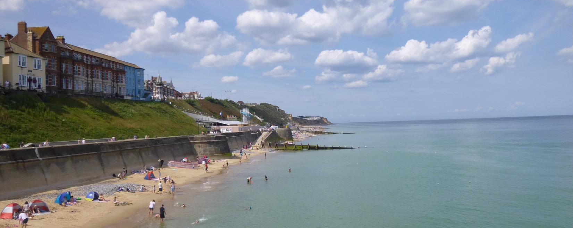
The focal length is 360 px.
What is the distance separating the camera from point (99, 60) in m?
66.7

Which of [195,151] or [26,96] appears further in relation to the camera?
[195,151]

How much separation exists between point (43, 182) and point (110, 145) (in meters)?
8.83

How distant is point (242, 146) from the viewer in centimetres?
7267

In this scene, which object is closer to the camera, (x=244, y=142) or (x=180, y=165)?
(x=180, y=165)

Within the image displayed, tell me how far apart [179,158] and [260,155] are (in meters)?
20.0

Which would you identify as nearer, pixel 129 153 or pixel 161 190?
pixel 161 190

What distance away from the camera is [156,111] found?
6914cm

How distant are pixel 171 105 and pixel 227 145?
92.8 ft

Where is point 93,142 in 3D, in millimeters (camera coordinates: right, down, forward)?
(-19395, 2833, 36725)

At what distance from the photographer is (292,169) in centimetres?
4883

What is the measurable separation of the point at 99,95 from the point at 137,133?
14.8 m

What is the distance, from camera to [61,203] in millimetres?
24768

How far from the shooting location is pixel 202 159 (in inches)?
2003

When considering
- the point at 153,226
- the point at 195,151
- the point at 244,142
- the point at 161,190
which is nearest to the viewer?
the point at 153,226

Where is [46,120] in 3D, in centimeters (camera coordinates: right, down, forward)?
(-2655, 70, 4044)

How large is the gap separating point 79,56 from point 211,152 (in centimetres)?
2897

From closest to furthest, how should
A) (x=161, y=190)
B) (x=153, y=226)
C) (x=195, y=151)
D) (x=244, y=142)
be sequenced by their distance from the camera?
(x=153, y=226)
(x=161, y=190)
(x=195, y=151)
(x=244, y=142)

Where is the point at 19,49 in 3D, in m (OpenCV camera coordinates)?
(-32.45, -7.79, 44.64)

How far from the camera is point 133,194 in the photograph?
29975 millimetres

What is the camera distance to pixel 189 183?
36.6 m

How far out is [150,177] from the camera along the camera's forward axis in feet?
118

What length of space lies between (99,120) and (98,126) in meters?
3.32
